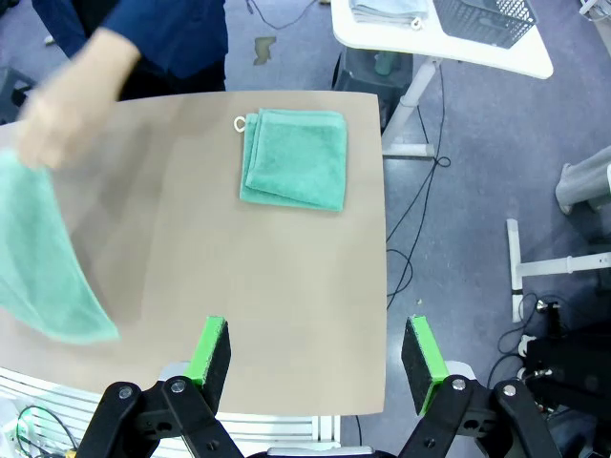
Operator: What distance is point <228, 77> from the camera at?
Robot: 63.1 in
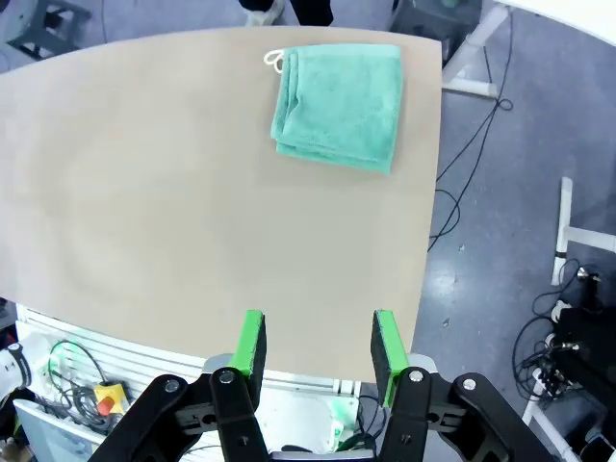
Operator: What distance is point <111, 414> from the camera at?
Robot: 30.9 in
